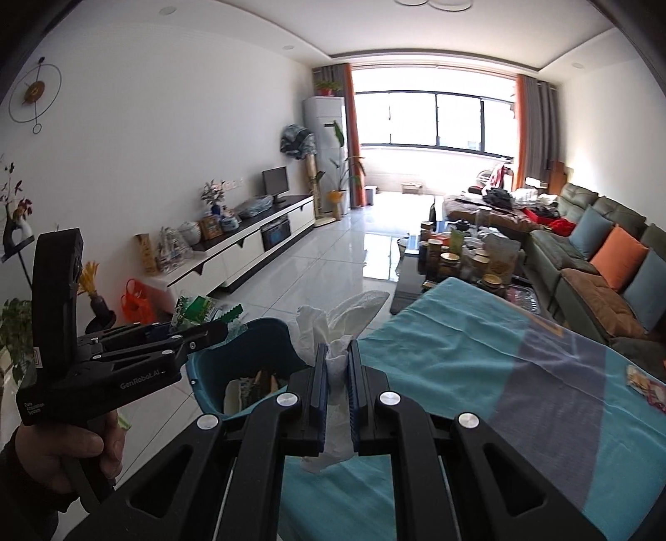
> Looking at this photo, what's the depth of the bin located at x=270, y=346 in m? A rough figure will do.
0.5 m from the camera.
> I want to know how far the teal tablecloth located at x=437, y=354 is from the camera. Measure in m. A rough figure will do.
That's 0.3 m.
> In terms of distance from the camera, does the crumpled white tissue located at x=333, y=329 exceed point x=289, y=84? Yes or no?
No
> Please verify whether the lens is less than 8 m from point x=356, y=205. Yes or no?
Yes
